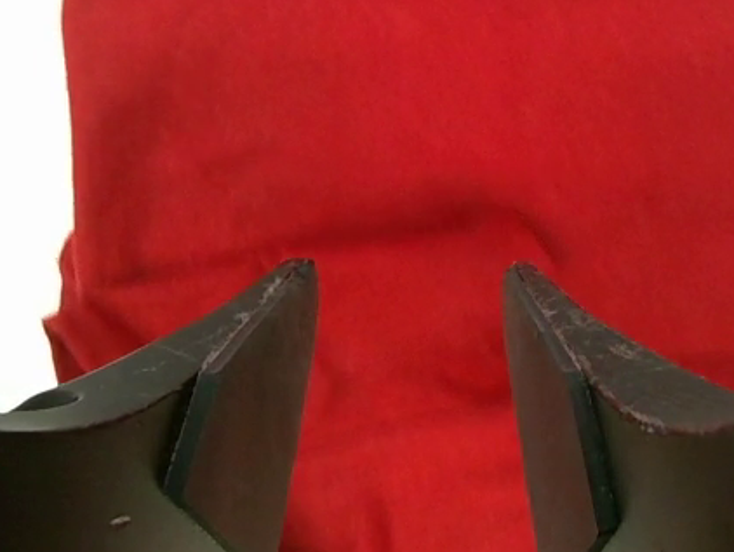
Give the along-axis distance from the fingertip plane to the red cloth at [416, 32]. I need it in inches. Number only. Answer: 4.6
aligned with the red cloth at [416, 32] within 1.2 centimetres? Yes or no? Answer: No
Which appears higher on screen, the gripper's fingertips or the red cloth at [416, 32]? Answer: The red cloth at [416, 32]
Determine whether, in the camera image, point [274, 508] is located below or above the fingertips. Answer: Below
